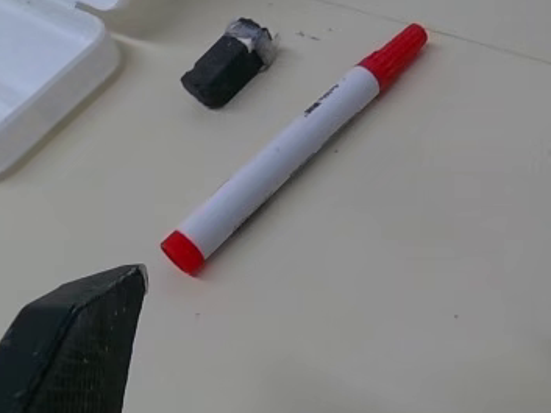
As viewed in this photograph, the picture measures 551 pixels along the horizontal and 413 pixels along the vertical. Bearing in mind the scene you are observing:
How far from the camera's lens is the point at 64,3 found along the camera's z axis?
0.919ft

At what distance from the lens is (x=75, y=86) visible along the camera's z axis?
0.856 feet

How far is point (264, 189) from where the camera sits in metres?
0.210

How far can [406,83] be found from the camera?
0.766 feet

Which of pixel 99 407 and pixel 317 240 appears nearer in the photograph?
pixel 99 407

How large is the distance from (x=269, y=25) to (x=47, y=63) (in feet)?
0.326

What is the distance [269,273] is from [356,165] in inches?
1.98

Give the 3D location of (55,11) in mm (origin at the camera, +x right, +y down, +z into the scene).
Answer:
(-101, -89, 285)

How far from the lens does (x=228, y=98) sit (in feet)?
0.801

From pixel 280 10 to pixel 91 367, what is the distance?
0.221m

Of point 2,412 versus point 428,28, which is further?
point 428,28

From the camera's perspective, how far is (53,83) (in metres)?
0.255

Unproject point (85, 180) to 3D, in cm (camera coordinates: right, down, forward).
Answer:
(-7.2, -1.0, 23.7)

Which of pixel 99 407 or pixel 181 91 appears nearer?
pixel 99 407

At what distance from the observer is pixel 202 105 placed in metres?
0.247

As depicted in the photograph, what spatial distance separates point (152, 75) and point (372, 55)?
0.306 feet

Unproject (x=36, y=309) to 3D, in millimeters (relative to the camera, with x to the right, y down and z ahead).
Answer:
(-29, 12, 75)

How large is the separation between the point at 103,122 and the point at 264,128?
68 millimetres

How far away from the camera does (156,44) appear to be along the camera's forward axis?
273 millimetres

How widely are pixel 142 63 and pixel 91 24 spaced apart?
0.030 metres

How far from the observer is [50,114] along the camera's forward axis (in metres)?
0.257
